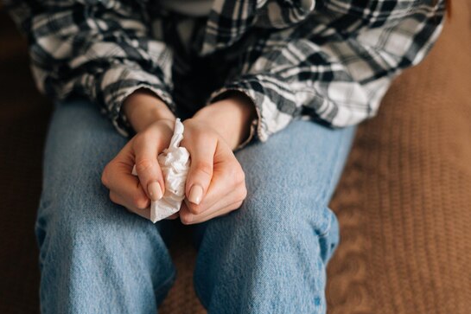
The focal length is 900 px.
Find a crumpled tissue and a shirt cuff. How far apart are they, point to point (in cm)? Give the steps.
Crumpled tissue: at (171, 176), depth: about 73.9 cm
Shirt cuff: at (124, 91), depth: about 82.9 cm
Gap in the image plane: about 9.2 cm
Depth gap = 82.9 - 73.9 = 9.0 cm
Straight-line distance = sqrt(gap in the image plane^2 + depth gap^2) = sqrt(9.2^2 + 9.0^2) = 12.9 cm
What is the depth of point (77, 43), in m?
0.879
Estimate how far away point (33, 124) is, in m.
1.037
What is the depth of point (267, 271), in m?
0.739
